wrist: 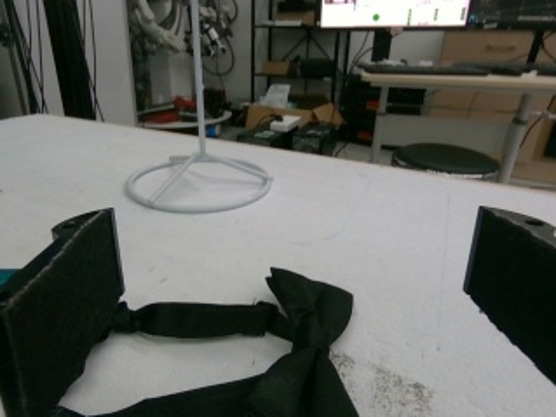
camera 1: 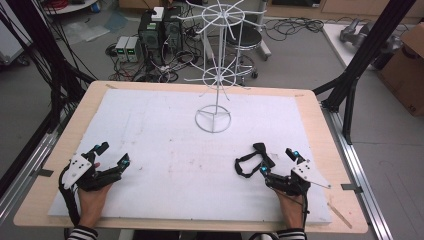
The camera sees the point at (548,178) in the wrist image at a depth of 206.0 centimetres.
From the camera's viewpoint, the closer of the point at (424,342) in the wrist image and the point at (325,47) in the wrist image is the point at (424,342) in the wrist image.
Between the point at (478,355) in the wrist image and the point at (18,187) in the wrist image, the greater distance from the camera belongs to the point at (18,187) in the wrist image.
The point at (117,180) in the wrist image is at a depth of 36.5 centimetres.
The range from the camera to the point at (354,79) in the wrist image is 267.4 centimetres.
